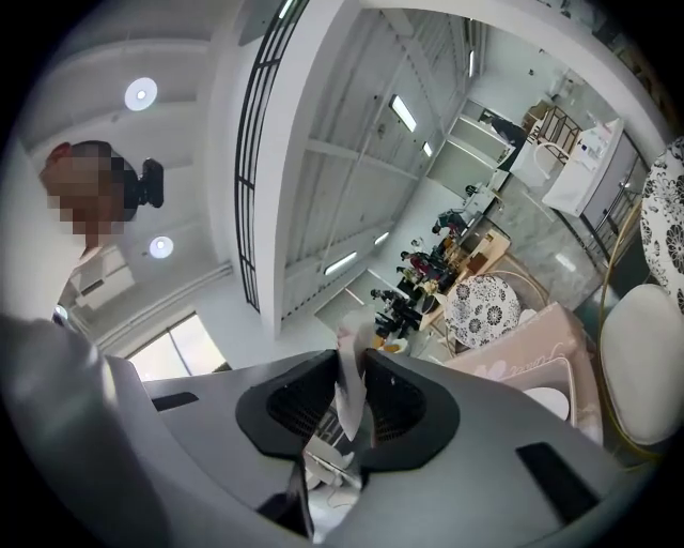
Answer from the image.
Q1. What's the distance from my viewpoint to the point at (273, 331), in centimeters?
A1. 281.2 centimeters

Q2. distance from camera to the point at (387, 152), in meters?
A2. 2.463 meters

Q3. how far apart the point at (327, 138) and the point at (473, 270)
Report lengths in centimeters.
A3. 193.6 centimeters

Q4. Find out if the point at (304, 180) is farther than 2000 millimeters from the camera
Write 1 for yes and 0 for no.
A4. 0

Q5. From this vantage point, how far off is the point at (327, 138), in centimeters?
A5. 140.5 centimeters

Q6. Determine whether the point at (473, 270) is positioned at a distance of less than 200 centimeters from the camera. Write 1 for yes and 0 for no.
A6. 1

